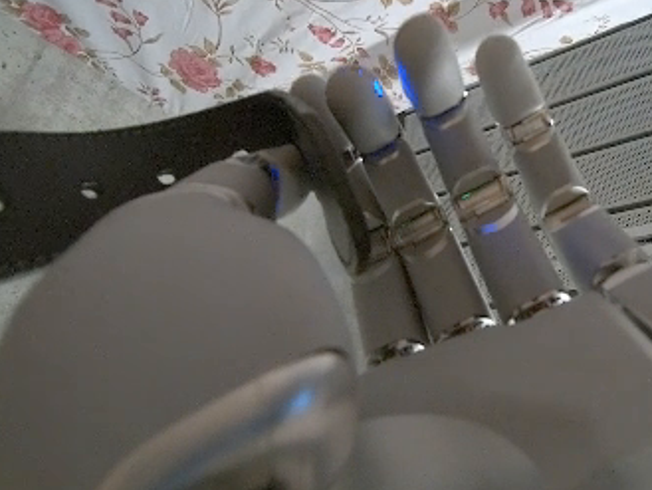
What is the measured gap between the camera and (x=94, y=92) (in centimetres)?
92.4

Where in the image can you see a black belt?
(12,219)

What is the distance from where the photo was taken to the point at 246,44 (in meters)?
0.673

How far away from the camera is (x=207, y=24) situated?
0.662m

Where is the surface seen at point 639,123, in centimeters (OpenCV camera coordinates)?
(88.3, -31.4, 108.4)

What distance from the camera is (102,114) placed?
0.930m

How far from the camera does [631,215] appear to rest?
1.039 m

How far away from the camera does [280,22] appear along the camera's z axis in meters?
0.621

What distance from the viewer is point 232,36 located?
66.6cm

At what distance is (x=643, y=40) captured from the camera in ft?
3.767

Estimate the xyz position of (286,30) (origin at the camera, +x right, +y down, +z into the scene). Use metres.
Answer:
(-0.050, -0.276, 0.627)

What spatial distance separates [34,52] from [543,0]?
2.752 ft
